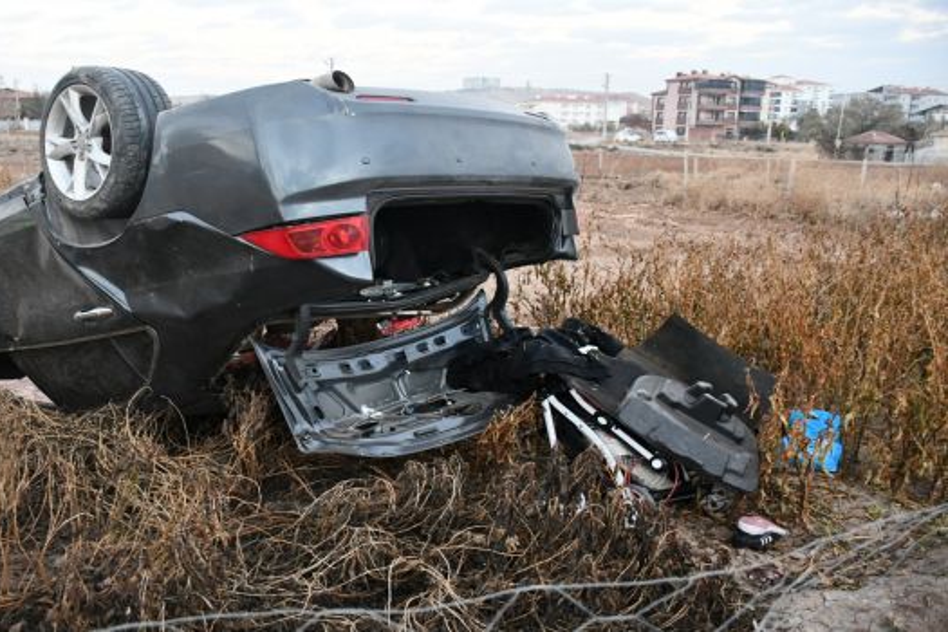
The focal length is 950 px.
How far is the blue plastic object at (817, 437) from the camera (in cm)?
415.6
